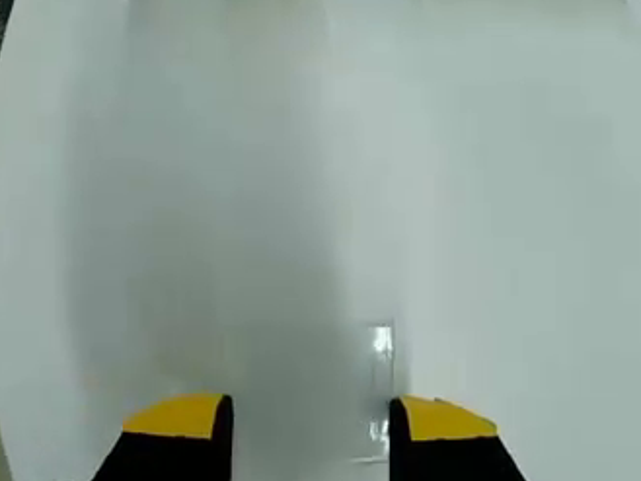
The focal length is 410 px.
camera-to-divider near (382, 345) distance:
12.5 centimeters.
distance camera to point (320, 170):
12.8 centimeters.
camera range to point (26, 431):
11.6 centimeters.
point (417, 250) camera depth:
12.8 centimeters.
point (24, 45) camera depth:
12.8 centimeters.
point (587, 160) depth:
13.3 centimeters.
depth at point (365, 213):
12.8 centimeters.
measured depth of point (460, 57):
13.4 centimeters.
